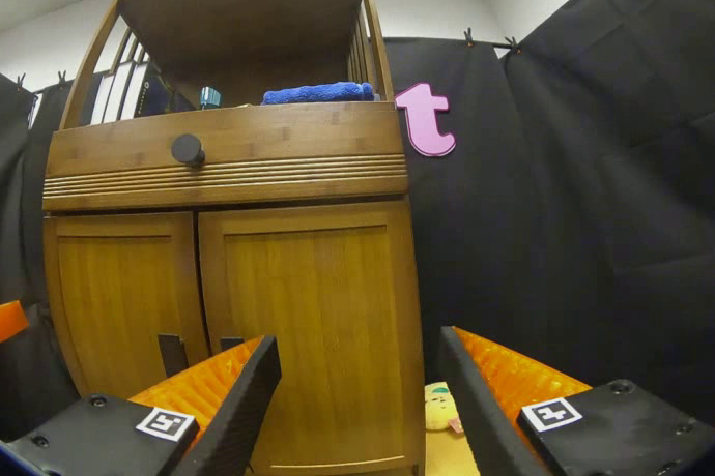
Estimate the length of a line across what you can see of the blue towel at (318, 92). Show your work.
True size: about 16.5 cm
Opposite edges: (263, 95), (373, 90)
Size in pixels = sqrt((373 - 263)^2 + (95 - 90)^2) = 110 px
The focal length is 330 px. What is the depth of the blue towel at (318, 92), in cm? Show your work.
Depth = focal length * true size / size in pixels = 330 * 16.5 / 110 = 49.5 cm
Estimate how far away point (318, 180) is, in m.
0.402
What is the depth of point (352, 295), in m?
0.385
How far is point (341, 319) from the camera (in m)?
0.378
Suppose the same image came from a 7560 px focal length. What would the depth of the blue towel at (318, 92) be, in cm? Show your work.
Depth = focal length * true size / size in pixels = 7560 * 16.5 / 110 = 1134.0 cm
